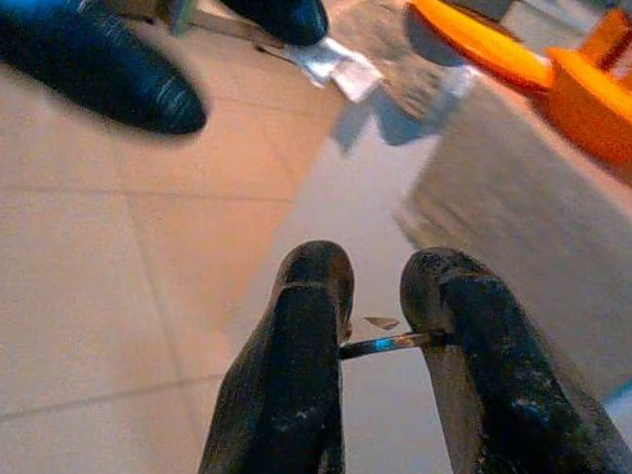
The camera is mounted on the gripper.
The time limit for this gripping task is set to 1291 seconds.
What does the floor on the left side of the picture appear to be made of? Beige tiles, possibly ceramic
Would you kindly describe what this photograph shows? The photograph shows a pair of dark gripper fingers with a thin, shiny object between their tips, above a pale surface beside a beige tiled floor, with blurred dark shapes at the upper left and orange objects at the upper right.
Quick one: depth of the surface at (420, 59)? [inches] Format: JSON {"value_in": 24.5}
Say the depth of the surface at (484, 242). [inches] Format: JSON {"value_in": 22.1}
Report the depth value at the thin handle @ (387, 341). [inches] Format: JSON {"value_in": 3.4}
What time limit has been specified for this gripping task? The specified time limit is 1291 seconds.
I want to know how far the surface at (511, 253) is from the camera. [inches] Format: JSON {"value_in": 20.9}
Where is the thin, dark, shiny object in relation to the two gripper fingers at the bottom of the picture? It is between the tips of the two gripper fingers.
